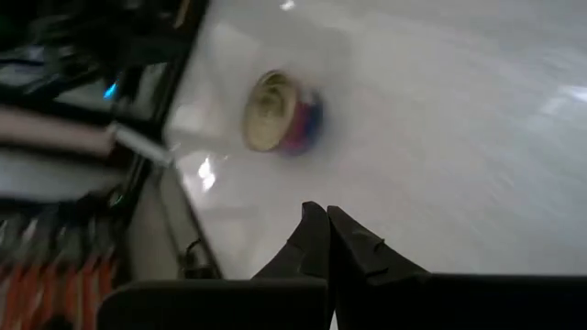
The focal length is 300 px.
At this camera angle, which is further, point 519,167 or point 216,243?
point 216,243

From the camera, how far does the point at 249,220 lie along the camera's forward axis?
1.235 feet

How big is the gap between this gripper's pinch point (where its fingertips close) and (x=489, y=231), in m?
0.134

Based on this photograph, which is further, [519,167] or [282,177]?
[282,177]

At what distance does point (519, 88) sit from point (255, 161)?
0.286 metres

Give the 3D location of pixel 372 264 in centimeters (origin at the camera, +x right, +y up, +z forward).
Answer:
(1.6, -2.1, 6.4)

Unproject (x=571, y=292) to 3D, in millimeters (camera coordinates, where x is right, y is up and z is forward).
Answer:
(32, -15, 34)

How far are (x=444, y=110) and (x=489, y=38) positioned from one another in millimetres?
55

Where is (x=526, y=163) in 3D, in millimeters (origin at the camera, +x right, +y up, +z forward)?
(137, 2, 175)

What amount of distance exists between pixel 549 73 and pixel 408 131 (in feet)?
0.298

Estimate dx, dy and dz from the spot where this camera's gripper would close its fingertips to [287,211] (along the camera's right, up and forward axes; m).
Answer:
(-0.022, -0.031, 0.217)

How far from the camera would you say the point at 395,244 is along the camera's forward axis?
228mm

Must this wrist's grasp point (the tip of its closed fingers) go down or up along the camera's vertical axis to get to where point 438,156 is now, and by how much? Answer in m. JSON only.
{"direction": "up", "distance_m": 0.026}

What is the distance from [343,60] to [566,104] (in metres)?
0.185

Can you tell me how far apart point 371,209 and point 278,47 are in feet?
0.846

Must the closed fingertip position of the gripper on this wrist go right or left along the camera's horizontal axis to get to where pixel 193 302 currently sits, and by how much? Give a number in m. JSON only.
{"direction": "left", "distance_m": 0.023}

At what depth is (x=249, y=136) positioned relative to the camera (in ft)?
1.074

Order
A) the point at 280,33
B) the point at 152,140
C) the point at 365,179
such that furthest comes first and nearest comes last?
the point at 152,140 > the point at 280,33 > the point at 365,179

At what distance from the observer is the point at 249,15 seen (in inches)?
18.39

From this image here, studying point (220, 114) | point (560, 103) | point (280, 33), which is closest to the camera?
point (560, 103)

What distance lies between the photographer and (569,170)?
0.161 m

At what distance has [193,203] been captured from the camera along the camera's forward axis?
0.506 meters

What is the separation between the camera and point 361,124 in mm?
271

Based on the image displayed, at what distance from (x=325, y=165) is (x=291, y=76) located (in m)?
0.131

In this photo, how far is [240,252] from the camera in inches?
14.96

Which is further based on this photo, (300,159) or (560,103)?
(300,159)

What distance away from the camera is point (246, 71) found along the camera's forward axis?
1.469ft
